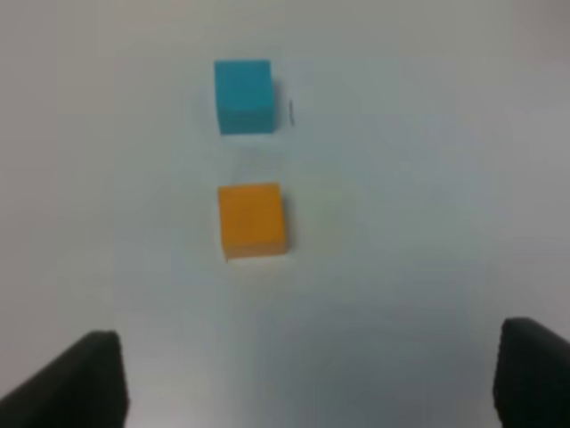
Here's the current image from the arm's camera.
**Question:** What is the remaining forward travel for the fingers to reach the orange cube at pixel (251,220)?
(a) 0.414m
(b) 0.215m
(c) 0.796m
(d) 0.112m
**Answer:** (b) 0.215m

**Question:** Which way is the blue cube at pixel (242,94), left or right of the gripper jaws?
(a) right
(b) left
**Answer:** (b) left

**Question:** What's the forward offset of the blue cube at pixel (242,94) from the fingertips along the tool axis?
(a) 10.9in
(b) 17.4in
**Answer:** (a) 10.9in

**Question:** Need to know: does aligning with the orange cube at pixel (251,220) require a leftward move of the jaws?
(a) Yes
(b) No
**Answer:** (a) Yes

